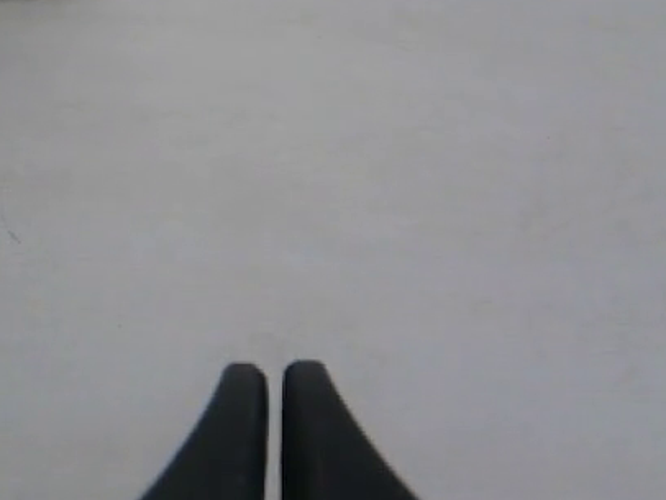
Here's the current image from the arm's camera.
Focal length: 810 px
- Which one is closer to the lens, point (223,318) or point (469,63), in this image?
- point (223,318)
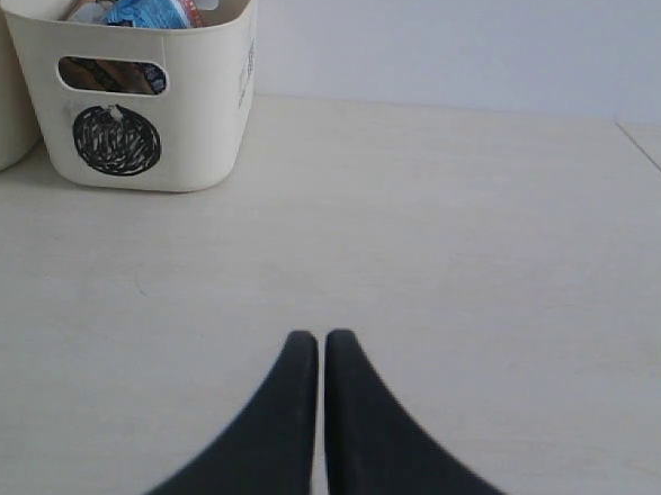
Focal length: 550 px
- Which one is closer to the lens, point (335,422) or point (56,199), in this image?
- point (335,422)
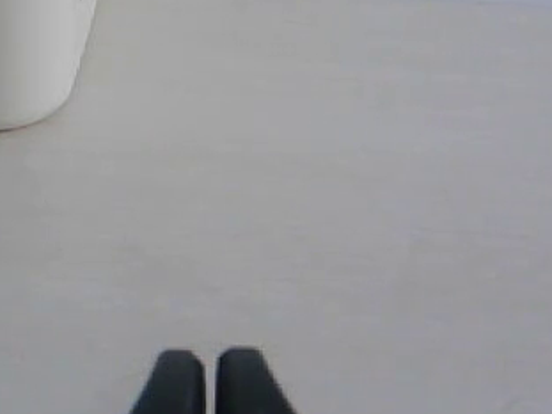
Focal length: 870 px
- Which one is closer to the lens, point (538,349) or point (354,54), in this image?
- point (538,349)
